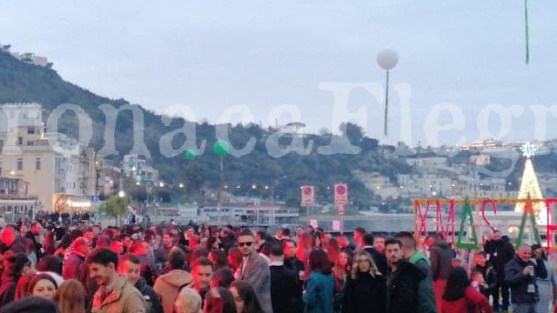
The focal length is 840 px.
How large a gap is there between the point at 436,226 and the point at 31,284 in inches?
830

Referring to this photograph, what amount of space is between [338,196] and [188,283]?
1658 centimetres

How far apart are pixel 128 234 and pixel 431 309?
11995 mm

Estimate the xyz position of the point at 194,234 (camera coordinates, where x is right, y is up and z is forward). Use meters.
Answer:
(-1.89, -1.75, 18.94)

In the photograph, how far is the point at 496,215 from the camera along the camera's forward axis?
2730 cm

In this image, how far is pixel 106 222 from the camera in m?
68.2

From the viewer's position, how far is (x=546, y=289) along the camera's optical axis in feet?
75.7

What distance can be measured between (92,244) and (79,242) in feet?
3.98

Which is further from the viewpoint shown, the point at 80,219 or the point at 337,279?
the point at 80,219

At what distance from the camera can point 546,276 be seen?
20.9m

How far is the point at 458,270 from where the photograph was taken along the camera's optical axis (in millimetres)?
7529

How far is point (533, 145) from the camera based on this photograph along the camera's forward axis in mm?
35783

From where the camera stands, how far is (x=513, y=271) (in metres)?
11.0

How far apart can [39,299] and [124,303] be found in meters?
2.51

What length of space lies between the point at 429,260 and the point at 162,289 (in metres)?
3.73

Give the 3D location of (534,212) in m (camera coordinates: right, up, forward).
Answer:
(6.26, -1.37, 21.09)

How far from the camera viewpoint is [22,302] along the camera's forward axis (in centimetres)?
287

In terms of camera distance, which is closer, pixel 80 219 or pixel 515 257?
pixel 515 257

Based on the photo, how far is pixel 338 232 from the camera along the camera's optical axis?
89.9 ft

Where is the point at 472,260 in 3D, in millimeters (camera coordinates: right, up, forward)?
(4246, -2283, 18899)

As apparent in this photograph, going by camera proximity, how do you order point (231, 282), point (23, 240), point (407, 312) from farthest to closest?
point (23, 240) > point (407, 312) > point (231, 282)

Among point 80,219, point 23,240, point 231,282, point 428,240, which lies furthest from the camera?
point 80,219
